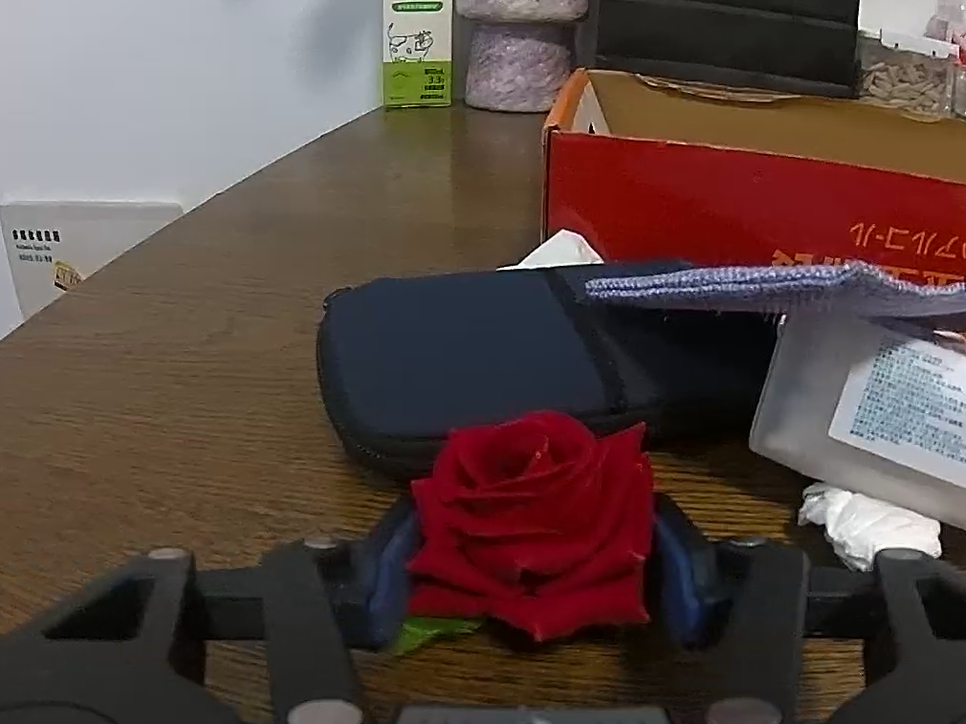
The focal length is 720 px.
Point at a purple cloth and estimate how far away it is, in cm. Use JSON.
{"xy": [821, 283], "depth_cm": 14.7}
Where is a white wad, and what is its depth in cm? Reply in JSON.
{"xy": [868, 522], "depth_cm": 15.4}
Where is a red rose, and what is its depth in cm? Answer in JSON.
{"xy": [538, 522], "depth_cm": 13.3}
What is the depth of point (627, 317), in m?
0.21
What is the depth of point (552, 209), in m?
0.27
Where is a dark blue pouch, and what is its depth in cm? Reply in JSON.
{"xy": [486, 355], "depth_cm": 19.6}
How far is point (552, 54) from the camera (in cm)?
68.8
